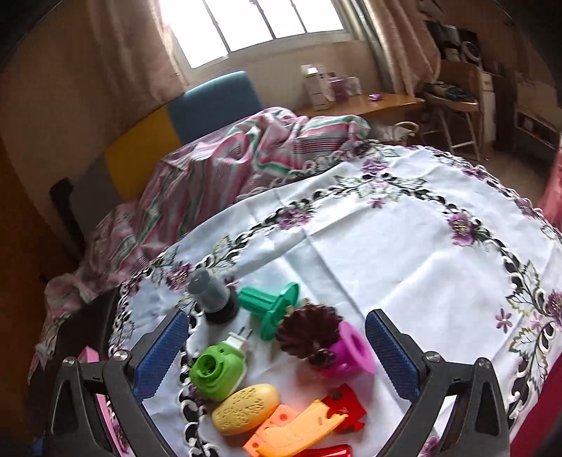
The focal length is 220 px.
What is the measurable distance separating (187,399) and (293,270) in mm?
225

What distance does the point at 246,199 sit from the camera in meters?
0.443

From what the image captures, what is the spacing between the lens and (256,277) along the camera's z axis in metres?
0.309

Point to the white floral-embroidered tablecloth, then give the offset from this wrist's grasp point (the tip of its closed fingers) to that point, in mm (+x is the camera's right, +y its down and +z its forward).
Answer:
[403, 229], offset (182, -60, 141)

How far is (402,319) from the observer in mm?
190

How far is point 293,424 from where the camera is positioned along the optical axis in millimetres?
121

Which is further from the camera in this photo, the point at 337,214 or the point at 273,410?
the point at 337,214

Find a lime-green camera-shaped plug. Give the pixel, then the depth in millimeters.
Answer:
[218,368], 186 millimeters

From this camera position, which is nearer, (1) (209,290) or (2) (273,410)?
(2) (273,410)

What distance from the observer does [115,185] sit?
0.773 metres

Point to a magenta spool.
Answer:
[347, 355]

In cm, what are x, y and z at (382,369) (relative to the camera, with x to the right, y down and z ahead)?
(10.1, 11.8, 16.2)

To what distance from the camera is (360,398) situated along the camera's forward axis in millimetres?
151

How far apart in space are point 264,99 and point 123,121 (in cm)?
76.6

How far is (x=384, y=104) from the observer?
2.338 ft

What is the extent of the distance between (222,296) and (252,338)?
0.065m

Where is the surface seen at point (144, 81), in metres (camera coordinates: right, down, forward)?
(-0.570, -0.714, 0.603)

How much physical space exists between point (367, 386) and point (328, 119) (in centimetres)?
55.1

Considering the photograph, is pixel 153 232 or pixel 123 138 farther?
pixel 123 138

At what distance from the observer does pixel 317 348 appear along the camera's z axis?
172 millimetres
